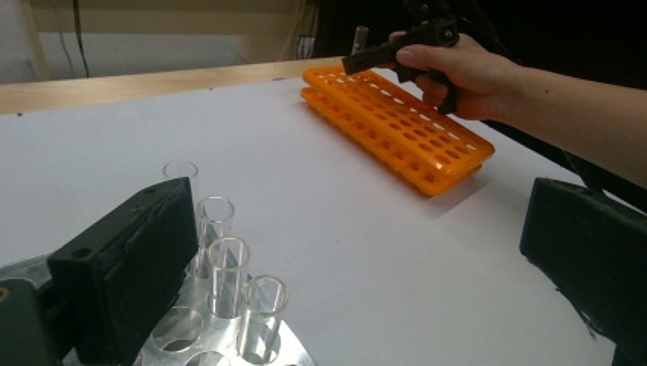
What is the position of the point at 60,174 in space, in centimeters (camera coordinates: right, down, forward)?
(-21.6, -0.6, 27.0)

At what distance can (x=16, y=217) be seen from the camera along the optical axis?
0.232 m

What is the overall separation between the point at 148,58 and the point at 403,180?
196.4cm

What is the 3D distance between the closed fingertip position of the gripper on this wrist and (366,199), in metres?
0.234

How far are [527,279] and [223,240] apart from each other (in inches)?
11.28

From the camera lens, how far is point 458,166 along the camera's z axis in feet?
1.124

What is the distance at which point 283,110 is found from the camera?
44.5 cm

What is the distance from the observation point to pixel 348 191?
347 millimetres

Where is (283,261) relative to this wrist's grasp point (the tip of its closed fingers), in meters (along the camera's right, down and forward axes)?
(-0.041, 0.055, 0.146)

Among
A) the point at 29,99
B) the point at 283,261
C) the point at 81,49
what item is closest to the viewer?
the point at 283,261

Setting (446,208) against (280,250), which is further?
(446,208)

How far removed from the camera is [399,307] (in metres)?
0.252

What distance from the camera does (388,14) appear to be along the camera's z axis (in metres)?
1.319

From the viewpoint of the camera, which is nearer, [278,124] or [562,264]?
[562,264]

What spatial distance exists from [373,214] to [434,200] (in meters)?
0.088

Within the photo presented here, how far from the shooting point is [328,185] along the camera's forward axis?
34.7 centimetres

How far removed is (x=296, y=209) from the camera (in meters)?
0.307

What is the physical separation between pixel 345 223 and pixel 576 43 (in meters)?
0.928

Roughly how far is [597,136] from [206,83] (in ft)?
1.596

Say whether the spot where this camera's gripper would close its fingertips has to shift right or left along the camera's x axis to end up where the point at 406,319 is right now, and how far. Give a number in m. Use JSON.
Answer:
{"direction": "right", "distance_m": 0.053}

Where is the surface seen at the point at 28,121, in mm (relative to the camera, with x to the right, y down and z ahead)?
(-277, -58, 310)

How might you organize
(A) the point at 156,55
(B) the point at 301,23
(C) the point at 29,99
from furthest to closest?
(A) the point at 156,55 → (B) the point at 301,23 → (C) the point at 29,99

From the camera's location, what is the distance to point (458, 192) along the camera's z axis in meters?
0.394

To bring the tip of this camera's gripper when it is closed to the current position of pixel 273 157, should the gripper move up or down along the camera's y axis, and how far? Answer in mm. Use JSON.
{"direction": "up", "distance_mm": 33}

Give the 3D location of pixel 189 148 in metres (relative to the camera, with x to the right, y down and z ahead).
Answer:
(-0.134, -0.034, 0.336)

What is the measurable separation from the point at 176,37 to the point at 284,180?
231.1 cm

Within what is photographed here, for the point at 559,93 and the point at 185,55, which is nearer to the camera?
the point at 559,93
